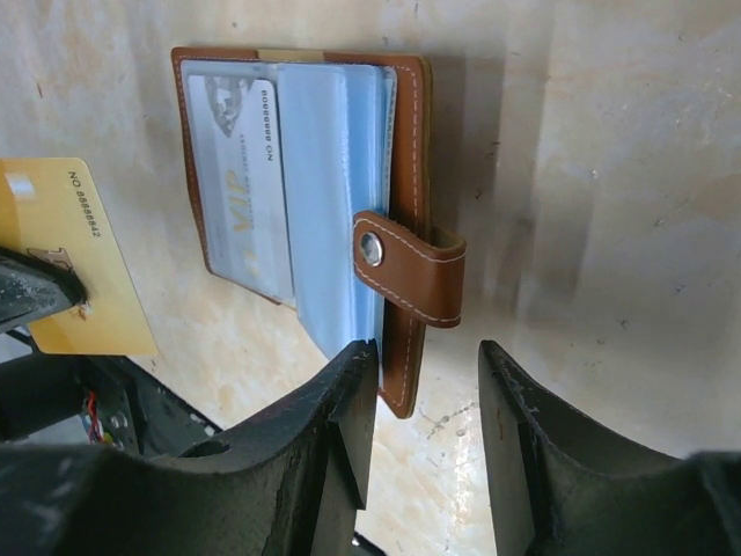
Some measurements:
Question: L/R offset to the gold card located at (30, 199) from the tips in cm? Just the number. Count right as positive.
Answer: -14.4

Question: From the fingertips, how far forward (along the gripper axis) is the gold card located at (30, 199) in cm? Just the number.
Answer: 5.9

